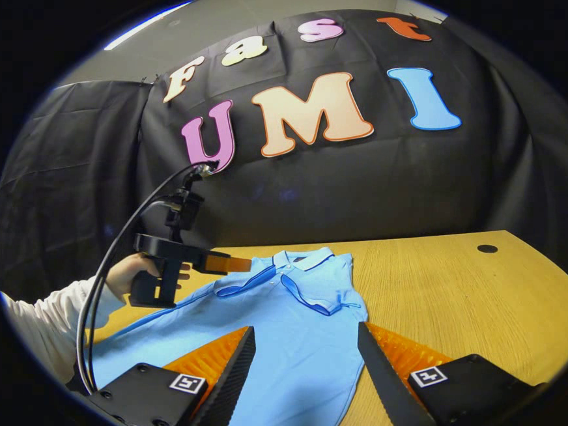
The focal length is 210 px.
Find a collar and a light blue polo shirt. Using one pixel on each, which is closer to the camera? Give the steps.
Collar: at (314, 256), depth ≈ 53.1 cm
Light blue polo shirt: at (294, 299), depth ≈ 35.4 cm
Depths: 35.4 < 53.1
Answer: light blue polo shirt
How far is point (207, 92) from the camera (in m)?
0.582
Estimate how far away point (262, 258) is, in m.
0.580
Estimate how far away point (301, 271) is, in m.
0.468
